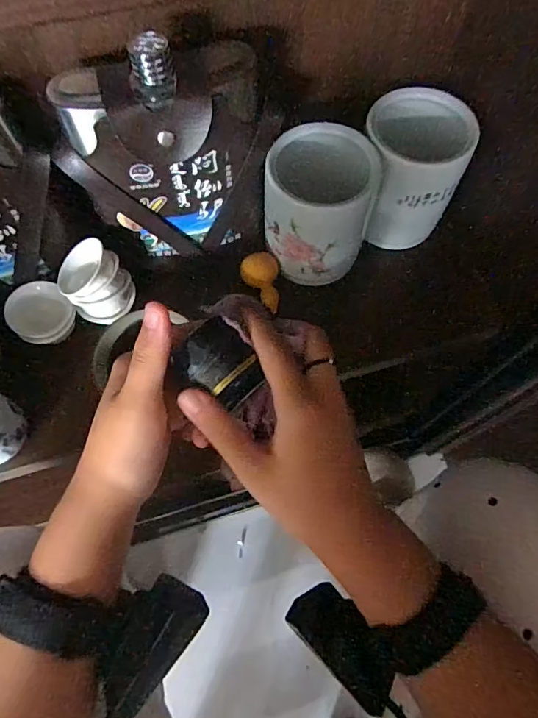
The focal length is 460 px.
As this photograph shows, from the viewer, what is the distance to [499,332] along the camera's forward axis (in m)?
0.453

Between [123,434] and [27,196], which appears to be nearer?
[123,434]

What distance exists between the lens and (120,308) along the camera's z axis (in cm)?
42.3

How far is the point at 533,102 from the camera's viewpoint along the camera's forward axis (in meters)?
0.388

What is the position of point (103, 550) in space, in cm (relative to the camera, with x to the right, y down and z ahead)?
(-8.9, 10.3, 24.6)

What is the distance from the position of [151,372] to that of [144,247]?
23.5 cm

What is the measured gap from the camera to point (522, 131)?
404mm

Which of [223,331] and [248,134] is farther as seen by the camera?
[248,134]

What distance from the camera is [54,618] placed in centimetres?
23.8

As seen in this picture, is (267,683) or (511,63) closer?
(511,63)

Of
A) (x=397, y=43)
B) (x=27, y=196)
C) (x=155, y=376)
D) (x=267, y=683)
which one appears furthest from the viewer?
(x=267, y=683)

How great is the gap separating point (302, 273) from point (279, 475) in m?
0.250

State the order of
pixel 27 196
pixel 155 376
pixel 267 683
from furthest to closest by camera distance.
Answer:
pixel 267 683 > pixel 27 196 > pixel 155 376

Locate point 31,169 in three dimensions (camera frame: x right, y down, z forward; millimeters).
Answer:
(-180, -143, 344)

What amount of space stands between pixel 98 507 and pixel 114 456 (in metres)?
0.029

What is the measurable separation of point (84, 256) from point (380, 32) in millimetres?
322

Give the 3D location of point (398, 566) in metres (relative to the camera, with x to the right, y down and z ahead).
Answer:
(0.070, 0.111, 0.245)

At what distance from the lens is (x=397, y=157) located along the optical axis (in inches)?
15.48

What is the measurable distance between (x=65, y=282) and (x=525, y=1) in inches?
17.53

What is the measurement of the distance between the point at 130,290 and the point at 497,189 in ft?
1.173

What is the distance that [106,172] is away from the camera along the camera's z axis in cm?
35.4

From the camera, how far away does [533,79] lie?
1.250 ft

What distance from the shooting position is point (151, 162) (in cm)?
34.8
